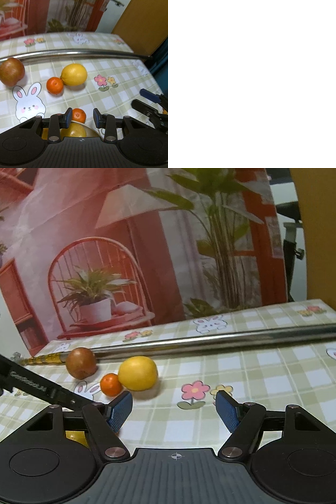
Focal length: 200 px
The camera sees the brown round fruit at (x=81, y=363) at a depth of 357 mm.
Along the camera's viewing axis, the small mandarin at (x=111, y=384) is 301 mm out.
In this image, the depth of the spot at (x=204, y=360) is roughly 334 mm.
Of the long metal rod at (x=210, y=340) and the lemon at (x=138, y=373), the camera is farther from the long metal rod.
The range from the camera to the spot at (x=182, y=417) is 239 mm.
Of the spot at (x=291, y=454) and the spot at (x=135, y=427), the one with the larger depth is the spot at (x=135, y=427).
From the spot at (x=204, y=360) to the brown round fruit at (x=81, y=363) it is 232 mm.
